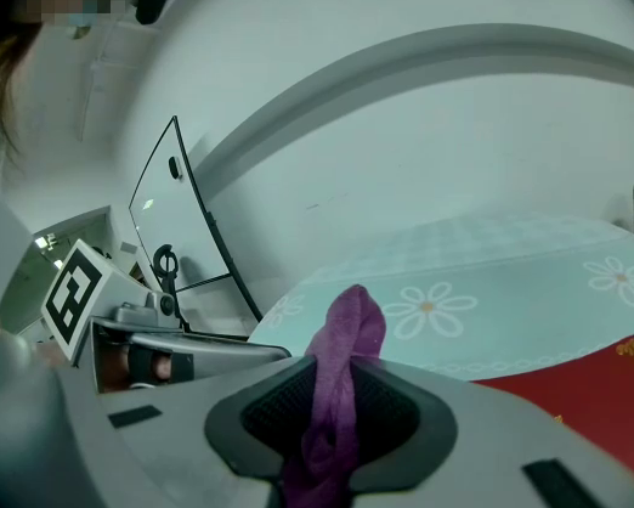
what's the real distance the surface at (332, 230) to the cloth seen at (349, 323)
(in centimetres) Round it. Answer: Around 81 cm.
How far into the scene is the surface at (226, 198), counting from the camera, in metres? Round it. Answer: Around 1.10 m.
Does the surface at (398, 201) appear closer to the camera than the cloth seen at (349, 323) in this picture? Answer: No.
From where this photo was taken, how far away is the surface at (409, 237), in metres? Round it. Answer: Around 0.62 m.
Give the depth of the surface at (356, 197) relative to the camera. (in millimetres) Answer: Around 790 mm.
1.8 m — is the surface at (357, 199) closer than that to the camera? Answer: Yes.
